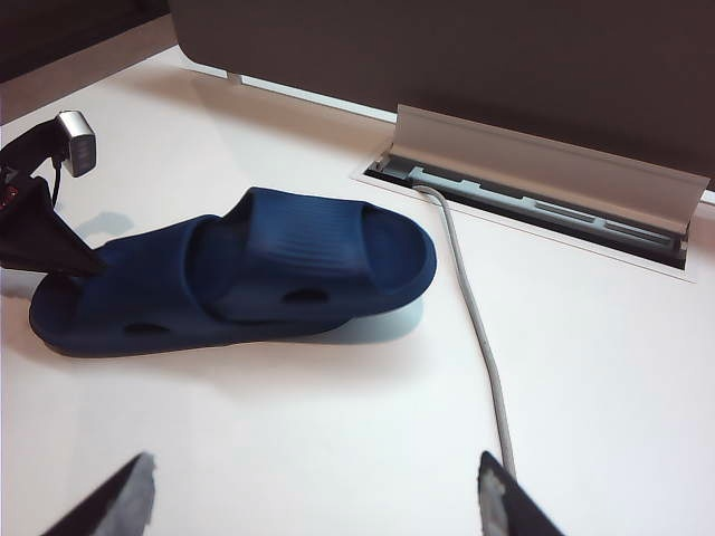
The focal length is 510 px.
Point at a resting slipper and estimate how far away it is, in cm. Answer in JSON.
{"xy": [292, 265], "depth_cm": 38.1}
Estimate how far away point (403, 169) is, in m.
0.66
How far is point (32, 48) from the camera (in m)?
2.75
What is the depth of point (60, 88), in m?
2.59
